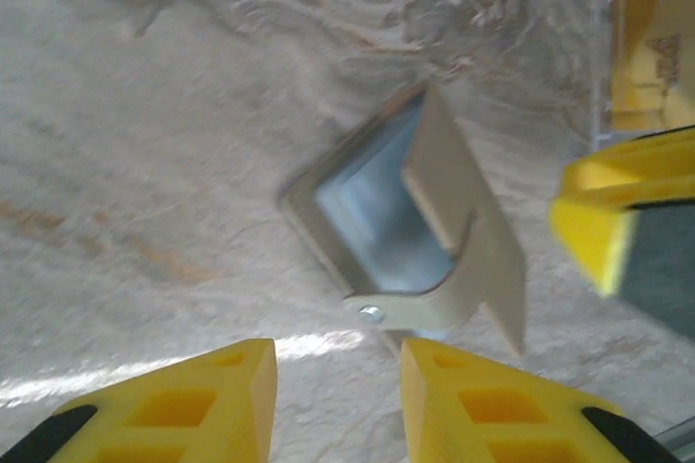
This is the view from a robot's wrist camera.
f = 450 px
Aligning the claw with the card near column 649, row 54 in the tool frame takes 176 millimeters to the right and 33 millimeters up.
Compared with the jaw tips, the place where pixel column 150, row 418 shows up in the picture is lower.
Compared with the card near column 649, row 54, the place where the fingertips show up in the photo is lower.
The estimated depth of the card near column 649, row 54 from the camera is 252 millimeters.
